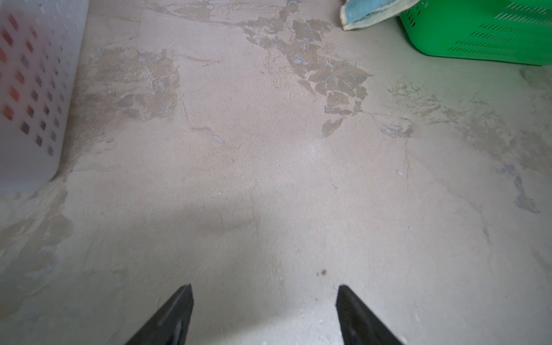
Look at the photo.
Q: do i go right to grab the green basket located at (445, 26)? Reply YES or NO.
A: YES
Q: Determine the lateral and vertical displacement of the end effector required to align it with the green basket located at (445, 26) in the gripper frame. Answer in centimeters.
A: Right 23.1 centimeters / up 12.6 centimeters
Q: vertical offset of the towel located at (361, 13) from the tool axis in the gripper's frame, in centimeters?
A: Up 14.2 centimeters
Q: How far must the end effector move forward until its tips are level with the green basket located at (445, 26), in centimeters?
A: About 22.6 centimeters
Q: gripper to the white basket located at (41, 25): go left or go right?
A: Left
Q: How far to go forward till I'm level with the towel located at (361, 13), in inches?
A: About 9.6 inches
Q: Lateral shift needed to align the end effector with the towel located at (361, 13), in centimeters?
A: Right 12.9 centimeters
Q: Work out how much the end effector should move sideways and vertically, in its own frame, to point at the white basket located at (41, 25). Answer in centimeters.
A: Left 14.0 centimeters / up 10.8 centimeters
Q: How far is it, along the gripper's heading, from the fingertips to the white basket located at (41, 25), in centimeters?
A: About 8.7 centimeters
